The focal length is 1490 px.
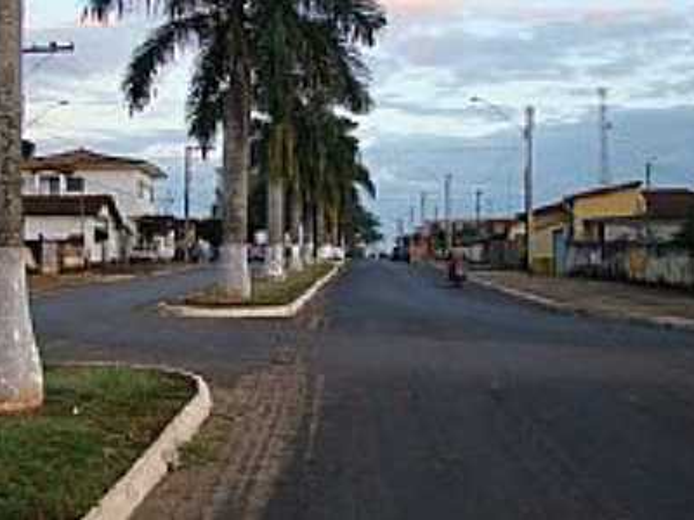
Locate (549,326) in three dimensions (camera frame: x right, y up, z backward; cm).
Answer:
(406, -134, -3007)

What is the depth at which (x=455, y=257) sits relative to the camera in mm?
60505

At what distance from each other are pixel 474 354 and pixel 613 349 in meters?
2.94

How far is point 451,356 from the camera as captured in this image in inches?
842

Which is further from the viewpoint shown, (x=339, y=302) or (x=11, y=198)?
(x=339, y=302)

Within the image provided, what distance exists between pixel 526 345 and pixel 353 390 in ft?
26.3

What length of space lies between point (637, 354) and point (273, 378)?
23.1ft

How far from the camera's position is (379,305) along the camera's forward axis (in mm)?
38399

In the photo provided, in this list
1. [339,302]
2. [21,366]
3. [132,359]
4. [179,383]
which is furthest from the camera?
[339,302]

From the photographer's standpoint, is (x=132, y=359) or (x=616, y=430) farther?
(x=132, y=359)

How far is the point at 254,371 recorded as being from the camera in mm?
18684

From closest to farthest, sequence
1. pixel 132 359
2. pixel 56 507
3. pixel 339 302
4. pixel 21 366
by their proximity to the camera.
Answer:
1. pixel 56 507
2. pixel 21 366
3. pixel 132 359
4. pixel 339 302

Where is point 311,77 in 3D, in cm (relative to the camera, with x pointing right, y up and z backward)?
(-81, 417, -3399)

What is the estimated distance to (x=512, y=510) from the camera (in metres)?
9.15

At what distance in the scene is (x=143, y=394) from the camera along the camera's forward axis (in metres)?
14.1

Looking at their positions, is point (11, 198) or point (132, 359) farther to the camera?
point (132, 359)

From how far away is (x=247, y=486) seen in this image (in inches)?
400

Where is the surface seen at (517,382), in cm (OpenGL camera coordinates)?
(199, -142, -1743)

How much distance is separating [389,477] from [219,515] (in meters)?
1.73

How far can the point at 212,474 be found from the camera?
35.1 ft

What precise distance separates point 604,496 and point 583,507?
418 millimetres

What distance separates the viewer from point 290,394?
16069 millimetres

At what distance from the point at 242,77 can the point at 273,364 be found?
1521 cm
